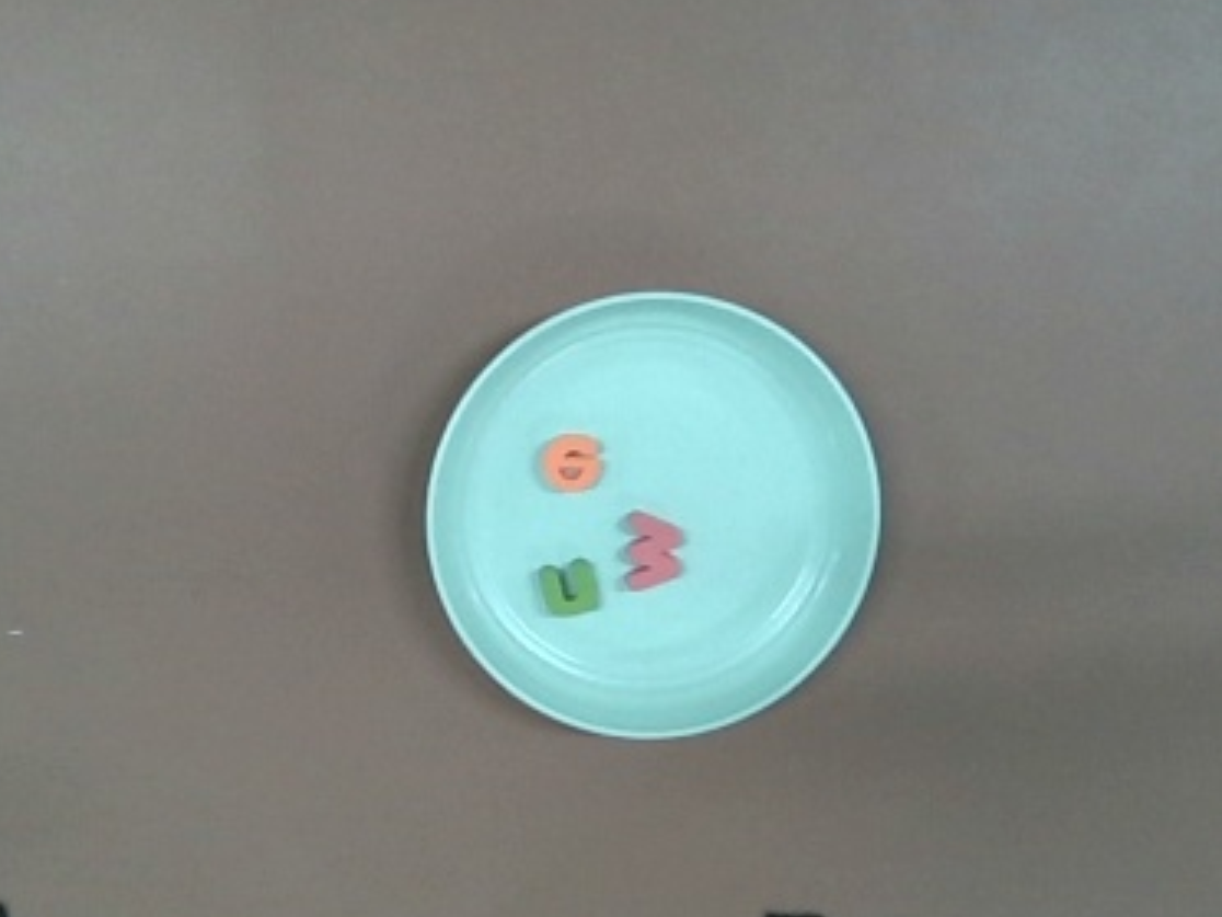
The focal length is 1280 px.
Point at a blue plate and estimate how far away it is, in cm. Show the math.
Location: (675, 409)
Opposite edges: (428, 516), (878, 516)
Size in the image = 878 − 428 = 450 px
Real size ≈ 19.8 cm
Distance = focal length × real size ÷ size in the image = 1280 × 19.8 ÷ 450 = 56.3 cm
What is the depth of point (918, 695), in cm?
59.5
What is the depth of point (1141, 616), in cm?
59.0
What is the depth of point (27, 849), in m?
0.603
